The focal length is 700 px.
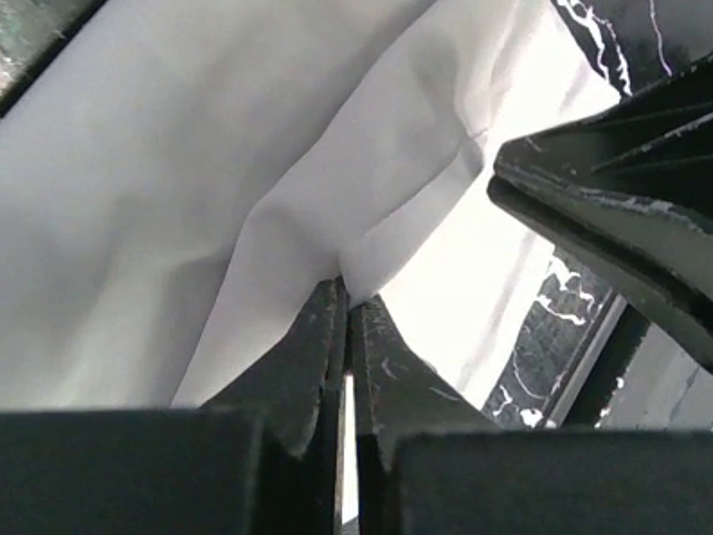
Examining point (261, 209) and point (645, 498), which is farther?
point (261, 209)

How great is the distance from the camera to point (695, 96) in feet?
0.517

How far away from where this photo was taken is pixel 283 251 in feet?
0.526

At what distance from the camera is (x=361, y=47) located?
167 mm

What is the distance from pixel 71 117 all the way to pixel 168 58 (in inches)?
0.88

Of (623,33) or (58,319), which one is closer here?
(58,319)

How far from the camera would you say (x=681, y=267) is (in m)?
0.128

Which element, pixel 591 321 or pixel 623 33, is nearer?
pixel 623 33

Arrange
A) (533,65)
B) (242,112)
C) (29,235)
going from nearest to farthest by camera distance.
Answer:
(29,235) < (242,112) < (533,65)

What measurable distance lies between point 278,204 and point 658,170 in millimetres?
83

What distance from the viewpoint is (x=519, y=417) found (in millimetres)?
264

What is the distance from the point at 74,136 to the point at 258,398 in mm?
69

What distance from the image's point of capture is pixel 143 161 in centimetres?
13.7

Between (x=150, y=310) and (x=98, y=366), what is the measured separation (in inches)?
0.59

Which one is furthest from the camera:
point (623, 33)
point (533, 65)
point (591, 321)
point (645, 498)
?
point (591, 321)

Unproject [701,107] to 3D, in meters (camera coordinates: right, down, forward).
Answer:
(0.079, -0.037, 0.157)

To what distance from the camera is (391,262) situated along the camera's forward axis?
0.558 feet

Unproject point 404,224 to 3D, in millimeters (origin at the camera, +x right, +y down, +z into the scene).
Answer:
(12, -11, 173)

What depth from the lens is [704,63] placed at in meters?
0.154

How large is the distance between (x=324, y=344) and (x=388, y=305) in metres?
0.092

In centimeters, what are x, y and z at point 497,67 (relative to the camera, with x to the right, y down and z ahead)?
(4.1, -5.8, 19.9)

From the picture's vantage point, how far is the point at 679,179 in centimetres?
14.2

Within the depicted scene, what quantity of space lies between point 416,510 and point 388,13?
0.513 ft
